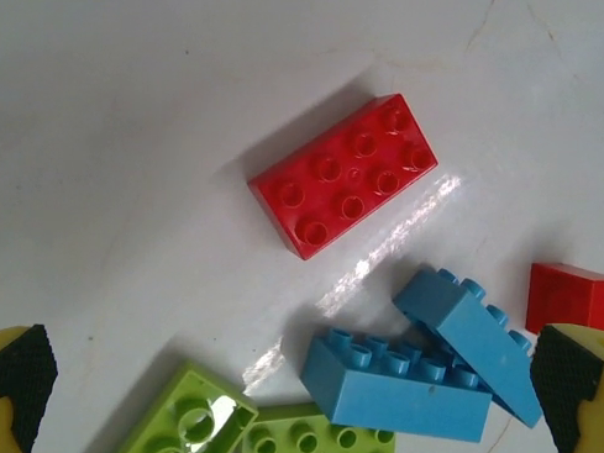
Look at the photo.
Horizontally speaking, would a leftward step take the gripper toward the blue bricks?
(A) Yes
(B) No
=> (B)
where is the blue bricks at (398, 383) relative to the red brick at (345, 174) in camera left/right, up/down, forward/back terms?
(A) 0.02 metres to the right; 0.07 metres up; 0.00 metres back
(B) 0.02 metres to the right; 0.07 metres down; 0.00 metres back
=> (B)
